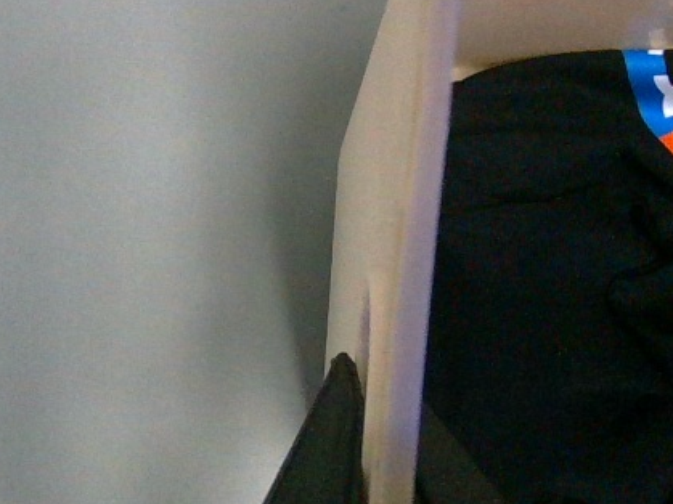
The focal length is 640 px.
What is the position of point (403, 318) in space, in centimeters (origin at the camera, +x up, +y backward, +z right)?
(-0.8, -7.4, 0.8)

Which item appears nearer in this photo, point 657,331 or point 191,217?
point 657,331

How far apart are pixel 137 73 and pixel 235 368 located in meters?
0.159

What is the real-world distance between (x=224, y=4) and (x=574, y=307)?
0.227 meters

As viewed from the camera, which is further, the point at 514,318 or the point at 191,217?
the point at 191,217

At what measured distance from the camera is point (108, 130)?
320 mm

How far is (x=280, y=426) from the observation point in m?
0.313

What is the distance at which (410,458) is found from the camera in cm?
7.3

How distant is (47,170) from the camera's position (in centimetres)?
31.6

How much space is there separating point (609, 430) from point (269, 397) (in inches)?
5.96

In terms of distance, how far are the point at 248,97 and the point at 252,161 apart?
34mm

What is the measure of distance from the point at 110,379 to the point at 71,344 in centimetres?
2.6

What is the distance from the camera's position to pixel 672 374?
255 mm

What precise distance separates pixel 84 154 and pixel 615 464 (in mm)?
276

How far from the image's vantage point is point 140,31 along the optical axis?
0.327 meters

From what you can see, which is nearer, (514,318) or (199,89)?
(514,318)

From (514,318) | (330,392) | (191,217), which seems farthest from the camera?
(191,217)

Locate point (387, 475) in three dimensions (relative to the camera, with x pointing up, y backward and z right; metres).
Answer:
(-0.026, -0.074, 0.006)

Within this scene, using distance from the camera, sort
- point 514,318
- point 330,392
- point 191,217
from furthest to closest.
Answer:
point 191,217 → point 514,318 → point 330,392

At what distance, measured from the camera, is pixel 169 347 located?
31.2 cm

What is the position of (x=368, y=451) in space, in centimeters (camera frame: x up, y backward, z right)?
(-2.5, -8.1, 0.4)

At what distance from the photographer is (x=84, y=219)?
315 mm

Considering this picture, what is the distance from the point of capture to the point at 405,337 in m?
0.074
